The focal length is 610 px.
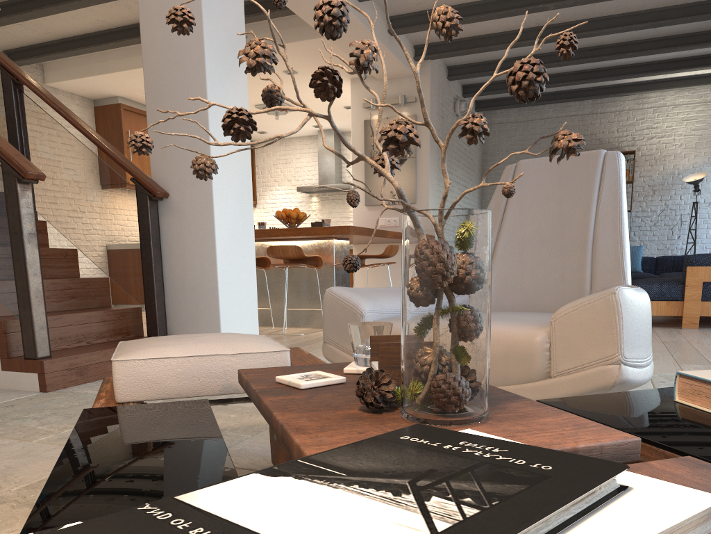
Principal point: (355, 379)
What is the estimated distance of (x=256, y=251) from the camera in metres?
5.90

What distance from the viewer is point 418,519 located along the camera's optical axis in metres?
0.33

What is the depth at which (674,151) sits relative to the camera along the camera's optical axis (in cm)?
907

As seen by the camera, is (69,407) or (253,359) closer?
(253,359)

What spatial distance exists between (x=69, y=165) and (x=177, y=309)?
3.82ft

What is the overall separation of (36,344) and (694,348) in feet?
13.2

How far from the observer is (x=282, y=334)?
5313 millimetres

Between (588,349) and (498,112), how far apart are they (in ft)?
31.4

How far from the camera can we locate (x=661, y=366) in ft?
11.4

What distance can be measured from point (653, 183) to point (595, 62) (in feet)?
8.00

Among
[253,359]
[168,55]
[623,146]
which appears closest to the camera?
[253,359]

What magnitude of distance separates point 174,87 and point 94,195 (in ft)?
2.81

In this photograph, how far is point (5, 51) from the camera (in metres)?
6.86

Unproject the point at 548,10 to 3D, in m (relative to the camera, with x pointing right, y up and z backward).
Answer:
(1.92, 3.66, -6.02)

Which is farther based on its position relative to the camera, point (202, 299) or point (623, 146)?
point (623, 146)

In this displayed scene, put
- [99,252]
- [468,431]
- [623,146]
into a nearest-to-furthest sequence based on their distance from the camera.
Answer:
[468,431] < [99,252] < [623,146]

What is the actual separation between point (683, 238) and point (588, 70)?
9.94 ft

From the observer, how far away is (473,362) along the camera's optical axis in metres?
0.78

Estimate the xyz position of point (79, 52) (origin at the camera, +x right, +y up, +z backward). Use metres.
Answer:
(-2.99, 3.55, -6.56)

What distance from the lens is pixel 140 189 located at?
3.65 metres

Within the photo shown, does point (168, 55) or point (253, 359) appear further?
point (168, 55)

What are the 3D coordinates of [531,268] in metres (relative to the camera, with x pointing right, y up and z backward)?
(0.66, 0.42, -2.28)

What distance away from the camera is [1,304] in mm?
3279
